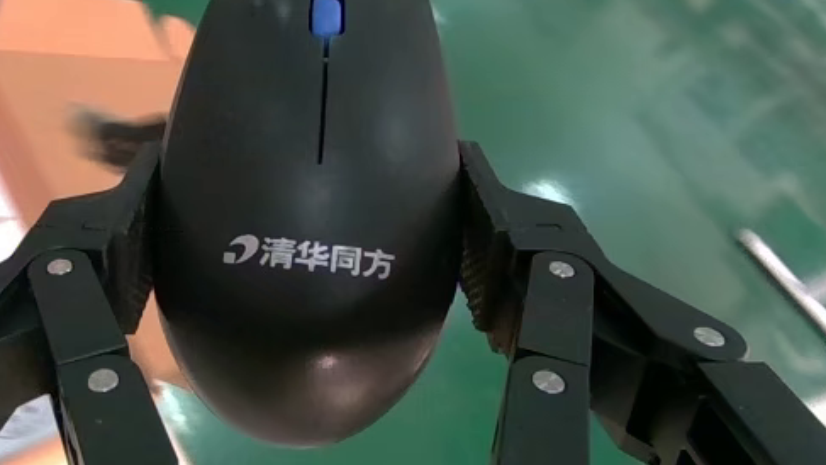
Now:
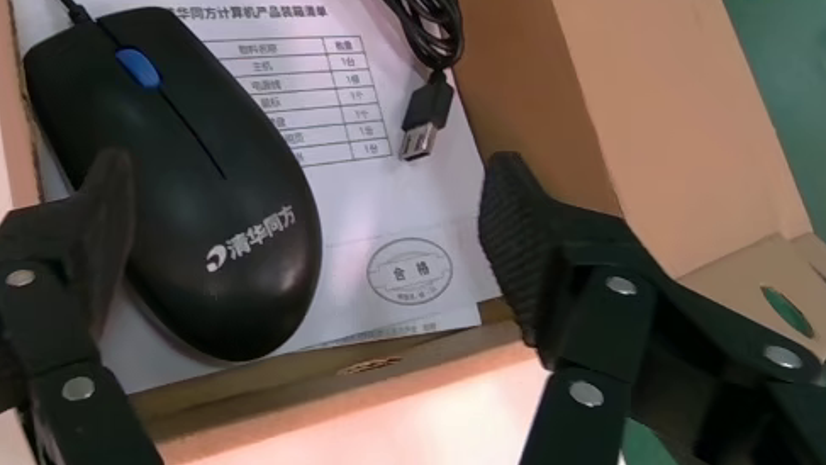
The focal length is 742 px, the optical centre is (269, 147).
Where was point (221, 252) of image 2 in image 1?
moved
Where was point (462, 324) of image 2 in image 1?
hidden
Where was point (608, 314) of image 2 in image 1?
on the gripper
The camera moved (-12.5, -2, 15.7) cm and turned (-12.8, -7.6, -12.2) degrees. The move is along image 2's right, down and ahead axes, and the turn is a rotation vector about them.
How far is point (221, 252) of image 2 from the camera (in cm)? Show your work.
In image 1: it moved, so can't triangulate
Depth by eye ≈ 19.1 cm
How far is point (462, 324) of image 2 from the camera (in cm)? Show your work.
In image 1: hidden, so can't triangulate
Depth by eye ≈ 24.8 cm
